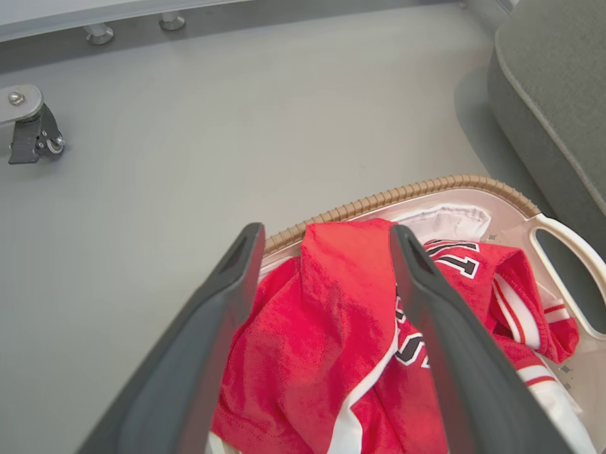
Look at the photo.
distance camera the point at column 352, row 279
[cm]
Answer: Depth: 19.7 centimeters.
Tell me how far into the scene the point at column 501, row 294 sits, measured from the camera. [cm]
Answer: It's 22.9 centimeters away.
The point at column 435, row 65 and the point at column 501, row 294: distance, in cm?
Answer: Estimated: 42.5 centimeters.
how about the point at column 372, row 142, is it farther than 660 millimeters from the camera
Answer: no
